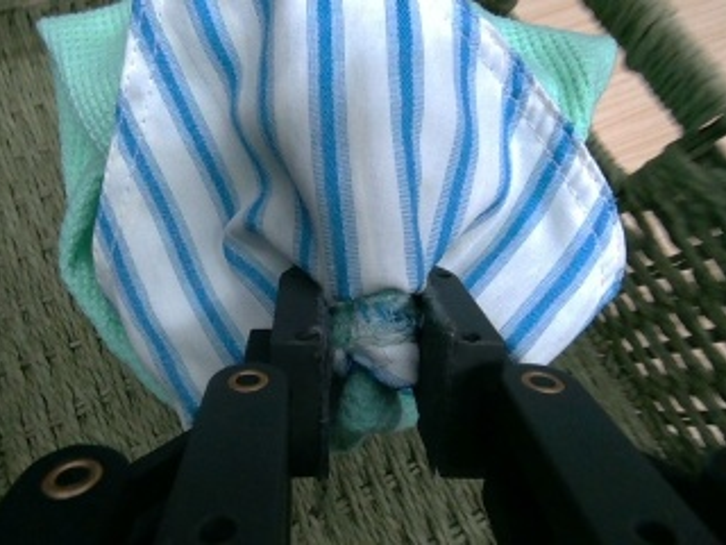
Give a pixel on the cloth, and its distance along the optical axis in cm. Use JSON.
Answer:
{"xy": [375, 341], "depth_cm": 9.1}

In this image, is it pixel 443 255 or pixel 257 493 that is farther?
pixel 443 255

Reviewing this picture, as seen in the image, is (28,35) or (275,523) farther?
(28,35)

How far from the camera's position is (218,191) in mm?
94

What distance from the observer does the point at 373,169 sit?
8.5 cm

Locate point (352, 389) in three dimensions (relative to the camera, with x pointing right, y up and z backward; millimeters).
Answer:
(-2, -22, -95)

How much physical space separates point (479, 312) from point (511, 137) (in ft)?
0.122

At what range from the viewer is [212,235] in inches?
3.74

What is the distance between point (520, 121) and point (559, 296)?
3.5 centimetres

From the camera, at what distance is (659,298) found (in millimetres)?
191

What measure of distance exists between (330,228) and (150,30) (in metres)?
0.053

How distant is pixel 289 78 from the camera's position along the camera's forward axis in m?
0.081

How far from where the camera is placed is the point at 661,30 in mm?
148

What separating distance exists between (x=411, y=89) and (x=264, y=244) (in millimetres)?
39

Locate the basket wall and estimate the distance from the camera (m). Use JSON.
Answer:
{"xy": [704, 228], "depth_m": 0.162}

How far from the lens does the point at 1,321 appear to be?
0.653ft

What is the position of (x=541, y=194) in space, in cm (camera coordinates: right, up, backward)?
(3.5, 1.5, -10.0)

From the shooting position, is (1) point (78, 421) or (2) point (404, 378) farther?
(1) point (78, 421)

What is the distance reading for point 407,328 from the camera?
92 mm
